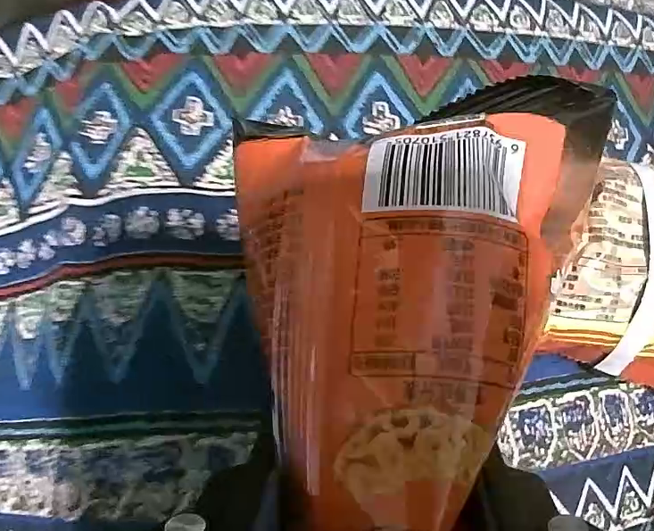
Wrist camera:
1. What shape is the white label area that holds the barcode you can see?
It is roughly a rectangle, slightly tilted and bent.
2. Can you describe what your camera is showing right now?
An orange packet with black edges is right in front of me, close to the dark tips of my gripper. Part of another packet shows at the right edge. Behind them is a cloth covered in colourful geometric patterns.
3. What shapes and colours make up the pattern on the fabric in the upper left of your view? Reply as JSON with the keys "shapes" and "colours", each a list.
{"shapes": ["diamonds", "zigzags", "triangles"], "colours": ["blue", "white", "red", "green"]}
4. Is the spot at (29, 405) at less than 0.12 metres from the camera? Answer yes or no.
no
